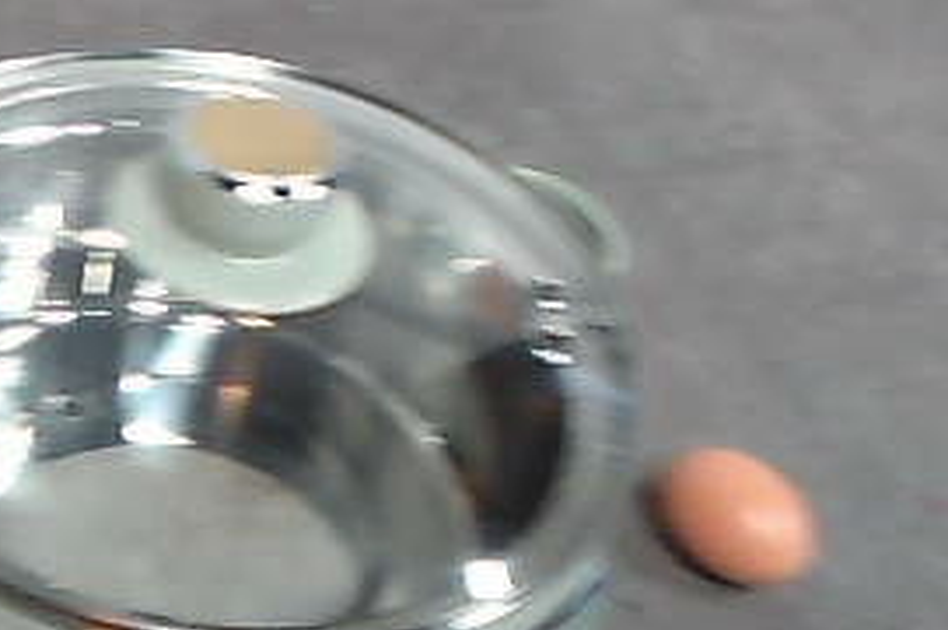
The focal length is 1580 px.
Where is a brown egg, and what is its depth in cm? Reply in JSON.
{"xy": [736, 512], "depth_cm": 57.3}
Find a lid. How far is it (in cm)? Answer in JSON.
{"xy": [197, 351], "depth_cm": 53.8}
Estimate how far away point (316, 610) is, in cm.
51.3
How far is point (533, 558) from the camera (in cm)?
40.8
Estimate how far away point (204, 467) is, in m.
0.550
